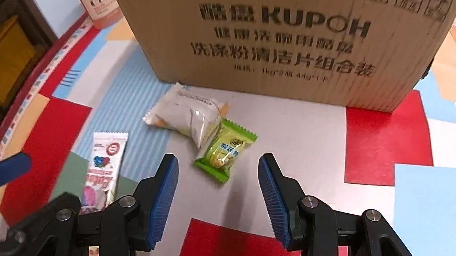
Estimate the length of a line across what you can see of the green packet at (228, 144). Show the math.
Real size ≈ 4.3 cm
Edges: (208, 173), (241, 126)
Apparent size = √((241 - 208)² + (173 - 126)²) = 57 px
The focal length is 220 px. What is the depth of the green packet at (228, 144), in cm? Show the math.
Distance = focal length · real size / apparent size = 220 · 4.3 / 57 = 16.6 cm
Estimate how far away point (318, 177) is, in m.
0.145
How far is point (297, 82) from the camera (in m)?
0.164
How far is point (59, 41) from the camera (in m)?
0.340
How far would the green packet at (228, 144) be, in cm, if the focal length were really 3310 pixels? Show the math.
Distance = focal length · real size / apparent size = 3310 · 4.3 / 57 = 249.7 cm
